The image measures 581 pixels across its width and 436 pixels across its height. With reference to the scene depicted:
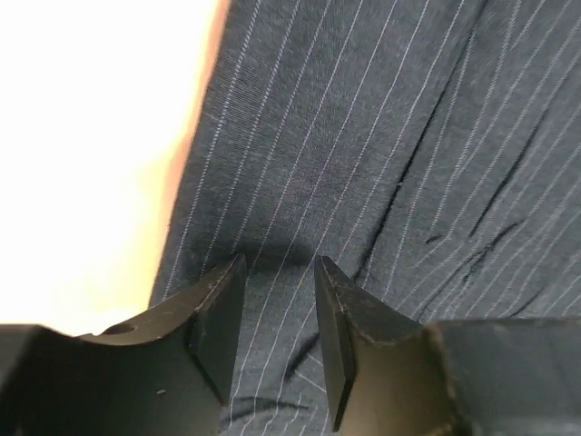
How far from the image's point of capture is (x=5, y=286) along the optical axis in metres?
0.127

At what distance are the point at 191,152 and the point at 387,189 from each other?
3.17 inches

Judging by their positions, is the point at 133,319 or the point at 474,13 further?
the point at 474,13

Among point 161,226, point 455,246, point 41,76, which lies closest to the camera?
point 41,76

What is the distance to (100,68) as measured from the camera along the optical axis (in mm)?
108

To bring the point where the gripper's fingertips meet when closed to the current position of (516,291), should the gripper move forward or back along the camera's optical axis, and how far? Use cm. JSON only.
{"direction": "forward", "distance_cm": 3.6}

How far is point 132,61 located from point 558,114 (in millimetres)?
168

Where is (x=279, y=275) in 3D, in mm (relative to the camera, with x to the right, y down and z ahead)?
(-6, 22, 152)

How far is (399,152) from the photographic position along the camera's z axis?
0.143m

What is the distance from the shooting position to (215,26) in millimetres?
112

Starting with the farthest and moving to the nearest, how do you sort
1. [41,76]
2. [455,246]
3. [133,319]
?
[455,246] > [41,76] > [133,319]

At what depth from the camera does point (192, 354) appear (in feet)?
0.246

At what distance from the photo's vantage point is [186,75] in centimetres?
11.6

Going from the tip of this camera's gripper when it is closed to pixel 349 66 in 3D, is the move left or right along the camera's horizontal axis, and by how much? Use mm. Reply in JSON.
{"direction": "right", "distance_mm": 25}

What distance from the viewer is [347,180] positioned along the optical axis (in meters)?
0.142

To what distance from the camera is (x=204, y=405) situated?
0.085 meters

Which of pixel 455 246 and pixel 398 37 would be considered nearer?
pixel 398 37

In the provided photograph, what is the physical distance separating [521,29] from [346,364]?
0.137 metres

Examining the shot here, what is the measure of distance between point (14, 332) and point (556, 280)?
22.9cm

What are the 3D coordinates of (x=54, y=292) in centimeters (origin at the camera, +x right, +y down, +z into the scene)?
(-9.0, 2.6, 13.3)

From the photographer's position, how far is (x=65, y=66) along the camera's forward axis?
0.344 ft

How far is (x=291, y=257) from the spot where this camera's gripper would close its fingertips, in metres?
0.006

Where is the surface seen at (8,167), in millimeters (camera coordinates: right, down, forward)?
(-89, -17, 110)

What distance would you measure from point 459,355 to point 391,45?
11.9cm

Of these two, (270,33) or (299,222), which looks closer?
(270,33)

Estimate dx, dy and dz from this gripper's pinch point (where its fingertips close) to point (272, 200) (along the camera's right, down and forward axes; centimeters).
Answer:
(-0.2, -2.5, -1.3)

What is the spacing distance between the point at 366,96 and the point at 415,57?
22 millimetres
